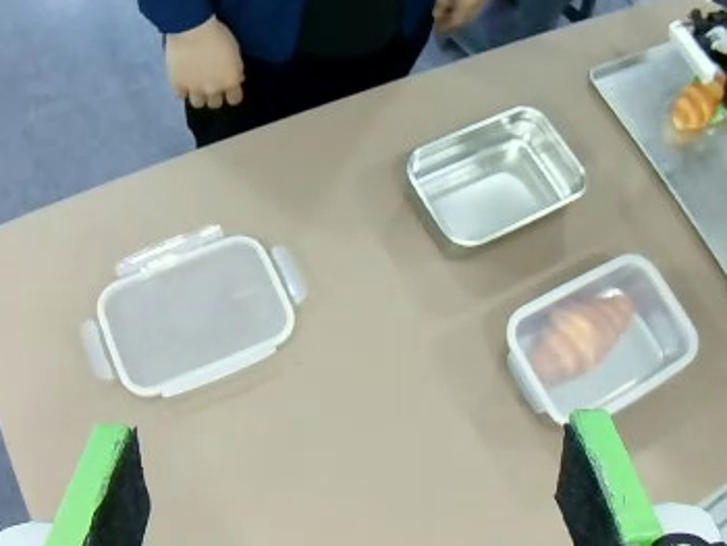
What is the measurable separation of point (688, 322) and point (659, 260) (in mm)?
116

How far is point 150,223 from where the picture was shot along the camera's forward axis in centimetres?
79.2

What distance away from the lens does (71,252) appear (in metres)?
0.770

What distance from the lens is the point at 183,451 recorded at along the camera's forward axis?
0.702m

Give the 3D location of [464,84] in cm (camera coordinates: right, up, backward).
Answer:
(12.6, 23.3, -90.9)

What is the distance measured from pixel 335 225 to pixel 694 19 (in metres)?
0.479

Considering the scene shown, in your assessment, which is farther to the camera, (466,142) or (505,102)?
(505,102)

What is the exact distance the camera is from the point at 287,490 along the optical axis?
0.696m

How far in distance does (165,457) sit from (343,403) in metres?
0.182

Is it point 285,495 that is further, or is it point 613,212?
point 613,212

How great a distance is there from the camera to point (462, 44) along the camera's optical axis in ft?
6.525

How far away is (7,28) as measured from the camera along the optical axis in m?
1.962

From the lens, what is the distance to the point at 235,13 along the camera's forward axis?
2.591 feet

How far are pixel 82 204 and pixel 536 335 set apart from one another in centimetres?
51.5

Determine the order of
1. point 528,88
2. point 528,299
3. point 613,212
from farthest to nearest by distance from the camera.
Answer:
point 528,88
point 613,212
point 528,299

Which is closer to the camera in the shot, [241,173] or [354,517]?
[354,517]

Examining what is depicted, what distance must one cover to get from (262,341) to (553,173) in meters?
0.382

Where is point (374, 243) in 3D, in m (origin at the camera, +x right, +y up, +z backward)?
(0.012, 0.031, -0.809)

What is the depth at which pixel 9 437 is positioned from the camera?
0.688m

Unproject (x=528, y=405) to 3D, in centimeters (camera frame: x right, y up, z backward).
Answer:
(16.9, -13.7, -75.3)

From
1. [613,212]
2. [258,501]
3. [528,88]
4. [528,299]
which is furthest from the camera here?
[528,88]

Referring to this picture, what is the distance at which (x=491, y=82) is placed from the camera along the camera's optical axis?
91.5 centimetres

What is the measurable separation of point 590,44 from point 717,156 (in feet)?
0.749
